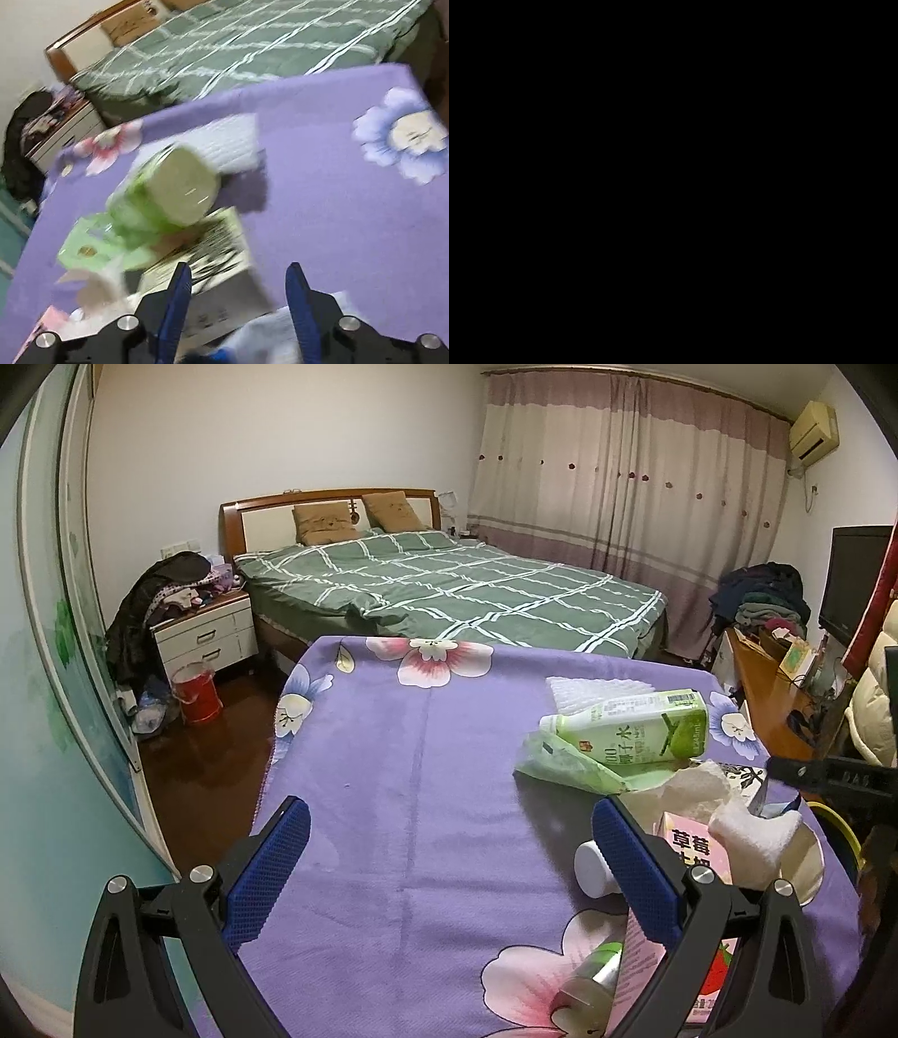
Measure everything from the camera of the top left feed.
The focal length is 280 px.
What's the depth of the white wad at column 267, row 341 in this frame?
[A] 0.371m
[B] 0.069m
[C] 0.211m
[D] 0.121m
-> D
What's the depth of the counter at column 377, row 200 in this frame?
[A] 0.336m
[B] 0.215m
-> B
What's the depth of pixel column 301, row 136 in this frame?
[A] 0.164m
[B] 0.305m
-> B
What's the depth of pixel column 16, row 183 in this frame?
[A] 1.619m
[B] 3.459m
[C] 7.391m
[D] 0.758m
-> A
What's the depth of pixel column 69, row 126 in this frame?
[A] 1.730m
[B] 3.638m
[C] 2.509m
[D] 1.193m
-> A
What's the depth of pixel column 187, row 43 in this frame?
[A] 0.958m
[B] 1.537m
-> B
